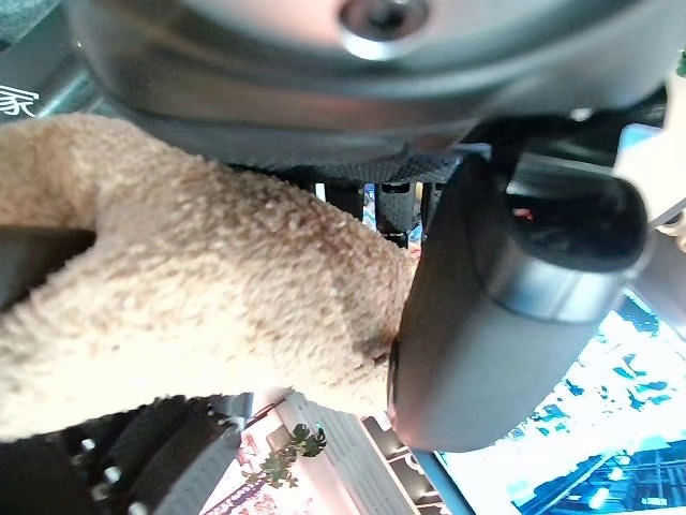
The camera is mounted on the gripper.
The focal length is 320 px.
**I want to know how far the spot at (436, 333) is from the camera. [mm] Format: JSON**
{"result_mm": 66}

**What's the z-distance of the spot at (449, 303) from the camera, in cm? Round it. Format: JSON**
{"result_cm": 6}

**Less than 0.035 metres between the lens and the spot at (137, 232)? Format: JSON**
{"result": false}

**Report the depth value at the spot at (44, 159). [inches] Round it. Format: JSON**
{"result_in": 3}

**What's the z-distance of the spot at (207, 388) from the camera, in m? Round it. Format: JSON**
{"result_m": 0.08}

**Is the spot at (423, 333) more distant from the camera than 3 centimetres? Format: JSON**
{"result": true}

